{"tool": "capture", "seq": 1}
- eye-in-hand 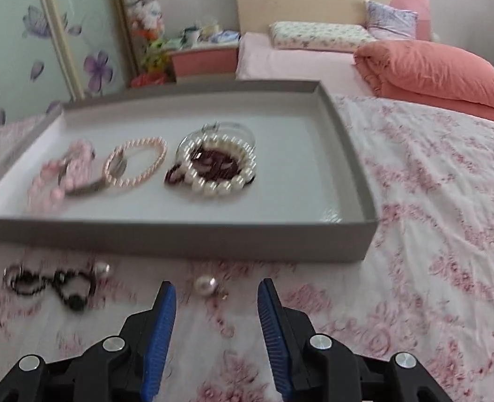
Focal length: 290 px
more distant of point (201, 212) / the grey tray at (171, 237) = point (201, 212)
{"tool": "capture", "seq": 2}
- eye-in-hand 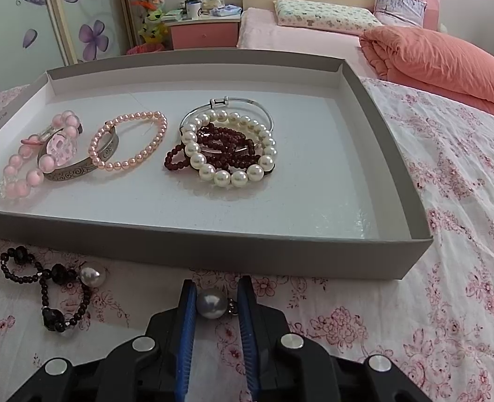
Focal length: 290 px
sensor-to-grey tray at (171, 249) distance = 11.7 cm
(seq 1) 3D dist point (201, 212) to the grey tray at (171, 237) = 4.8 cm
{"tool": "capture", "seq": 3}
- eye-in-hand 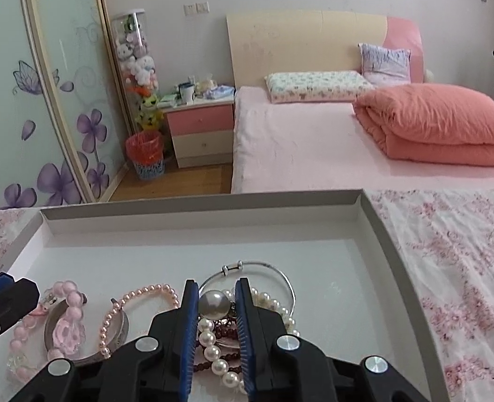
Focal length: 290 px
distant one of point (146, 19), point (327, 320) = point (146, 19)
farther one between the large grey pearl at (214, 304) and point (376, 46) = point (376, 46)
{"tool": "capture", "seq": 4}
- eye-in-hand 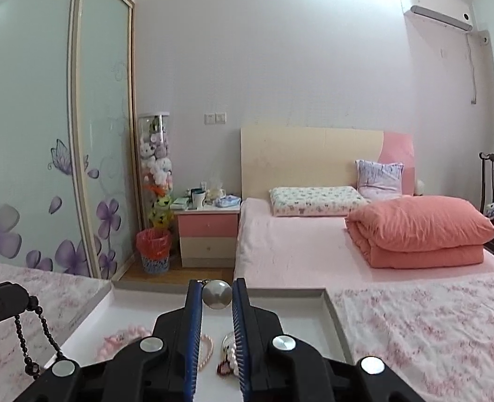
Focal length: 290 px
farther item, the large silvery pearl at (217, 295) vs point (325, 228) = point (325, 228)
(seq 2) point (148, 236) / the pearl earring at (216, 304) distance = 3.9 cm
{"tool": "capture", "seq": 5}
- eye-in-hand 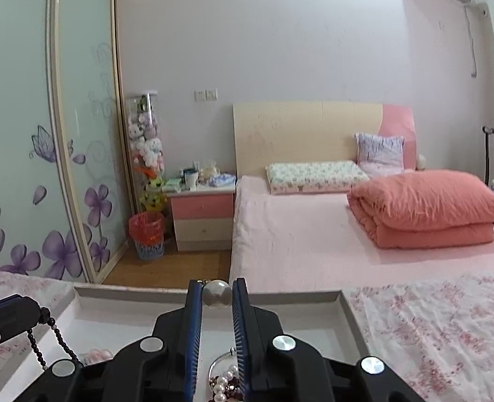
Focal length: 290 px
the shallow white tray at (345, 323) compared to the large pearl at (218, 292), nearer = the large pearl
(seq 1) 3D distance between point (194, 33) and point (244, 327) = 204.8 cm
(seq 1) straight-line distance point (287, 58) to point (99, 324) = 153.0 cm
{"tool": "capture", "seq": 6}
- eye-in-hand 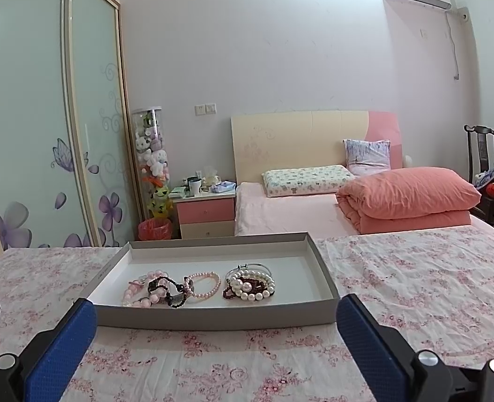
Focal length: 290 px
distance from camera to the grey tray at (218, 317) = 29.6 cm
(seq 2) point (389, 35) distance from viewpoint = 91.6 cm
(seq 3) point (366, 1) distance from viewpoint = 164.5 cm
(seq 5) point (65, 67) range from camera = 130.0 cm
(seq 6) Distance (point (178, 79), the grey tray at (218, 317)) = 234.0 cm
